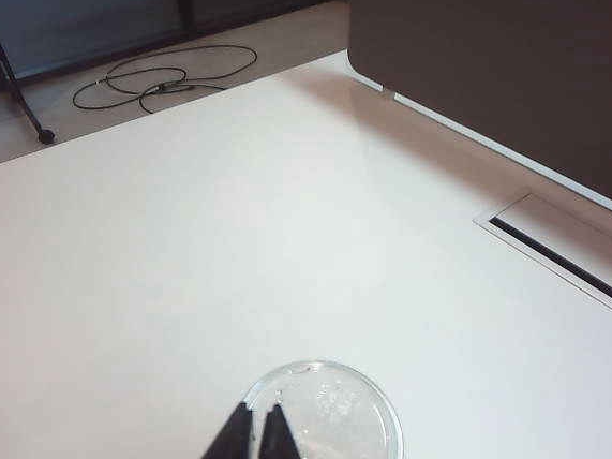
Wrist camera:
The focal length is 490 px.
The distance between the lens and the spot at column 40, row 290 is 529 mm.
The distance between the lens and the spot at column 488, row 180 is 670 mm.
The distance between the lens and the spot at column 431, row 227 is 600 mm.
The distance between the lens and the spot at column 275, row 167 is 697 mm.
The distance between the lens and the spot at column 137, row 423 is 417 mm.
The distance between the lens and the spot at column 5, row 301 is 517 mm.
